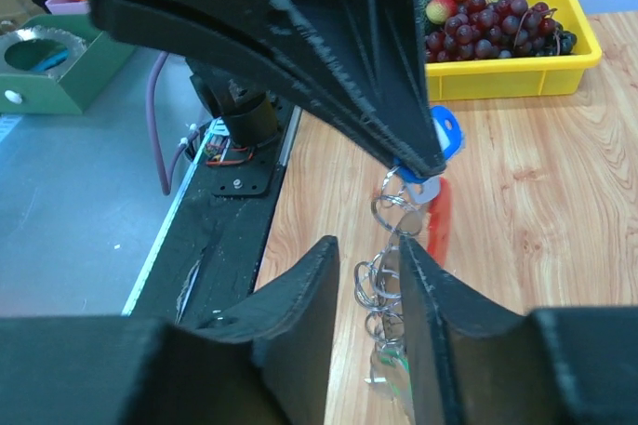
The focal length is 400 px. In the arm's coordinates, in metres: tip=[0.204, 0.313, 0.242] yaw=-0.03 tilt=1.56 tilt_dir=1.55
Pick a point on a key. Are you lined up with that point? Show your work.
Key: at (445, 132)
Going straight down, the gripper lands at: (390, 396)
Gap right in the picture ≈ 0.037 m
Gap up in the picture ≈ 0.054 m
Picture right, in the arm's axes = (cos(yaw), sin(yaw)) = (cos(-0.03), sin(-0.03)) = (1.000, -0.030)
Picture up, in the arm's axes = (-sin(yaw), cos(yaw)) = (0.030, 1.000)
Move = gap right * picture right + gap up * picture up = 0.037 * (1.000, -0.030) + 0.054 * (0.030, 1.000) = (0.039, 0.053) m
Goal = tip + move = (0.204, 0.313) + (0.039, 0.053) = (0.243, 0.366) m
Length of the move = sqrt(0.039^2 + 0.053^2) = 0.066 m
Lined up (within 0.02 m)? 0.066 >= 0.02, so no
